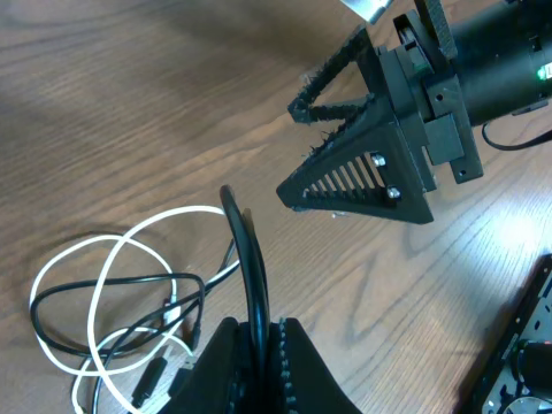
estimated depth of pixel (430,28): 7 inches
pixel (21,94) depth estimate: 13 inches
pixel (46,175) z-depth: 13 inches
camera-to-pixel (411,357) distance: 17 inches
